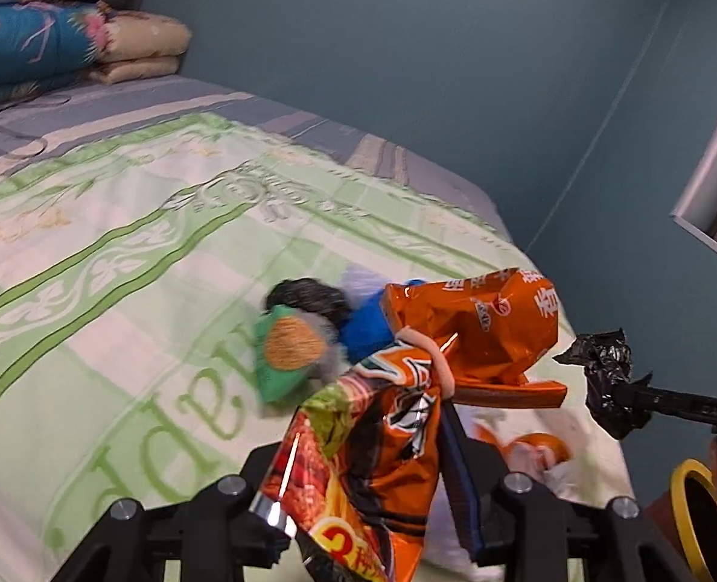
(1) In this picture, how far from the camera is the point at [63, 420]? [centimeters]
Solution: Depth: 17 centimeters.
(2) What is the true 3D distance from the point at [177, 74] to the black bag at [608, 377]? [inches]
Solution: About 86 inches apart.
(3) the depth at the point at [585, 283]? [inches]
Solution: Roughly 46 inches from the viewpoint.
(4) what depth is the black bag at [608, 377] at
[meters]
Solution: Looks like 0.26 meters.
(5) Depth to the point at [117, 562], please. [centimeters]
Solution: It's 5 centimeters away.
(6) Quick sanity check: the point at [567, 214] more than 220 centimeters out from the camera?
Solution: no
